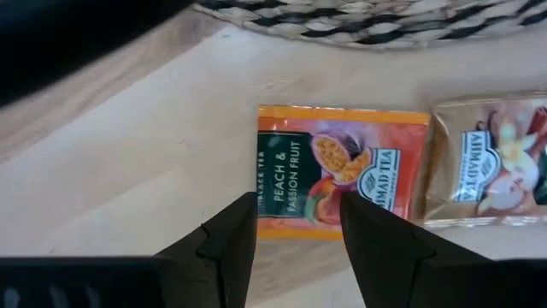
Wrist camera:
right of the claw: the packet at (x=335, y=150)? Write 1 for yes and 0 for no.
1

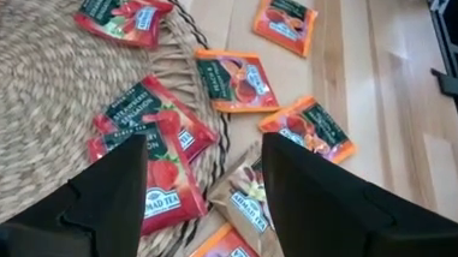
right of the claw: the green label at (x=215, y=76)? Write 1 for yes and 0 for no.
1

